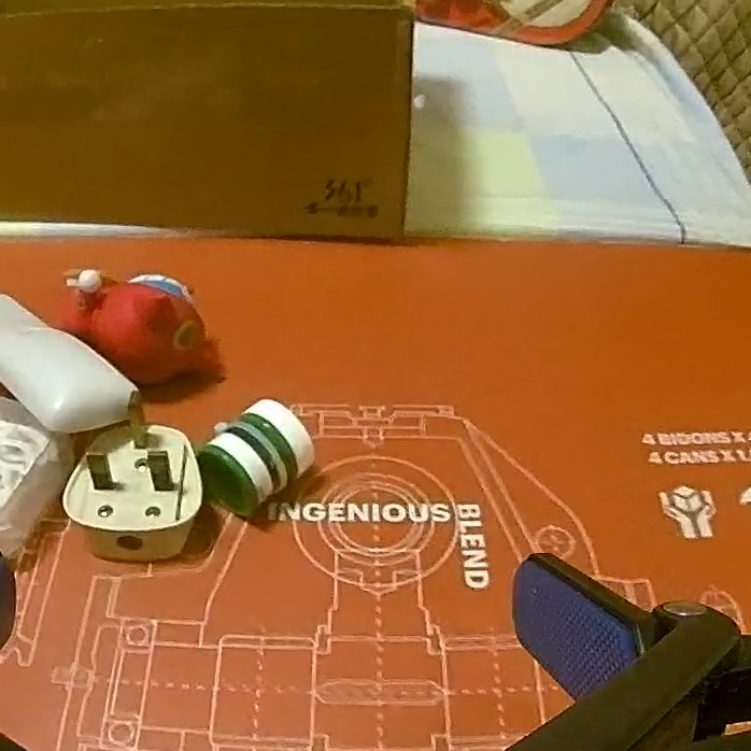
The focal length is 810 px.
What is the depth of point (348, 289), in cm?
39.0
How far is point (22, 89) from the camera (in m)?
0.381
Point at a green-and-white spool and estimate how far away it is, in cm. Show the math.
Location: (263, 451)
Edges: (206, 493), (299, 420)
Span in the image = sqrt((299 - 206)**2 + (493 - 420)**2) = 118 px
Actual span ~ 4.2 cm
Distance from the camera = focal length * actual span / span in the image = 810 * 4.2 / 118 = 28.8 cm
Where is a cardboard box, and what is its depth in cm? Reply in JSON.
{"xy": [172, 72], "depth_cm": 36.4}
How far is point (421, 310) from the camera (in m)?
0.376
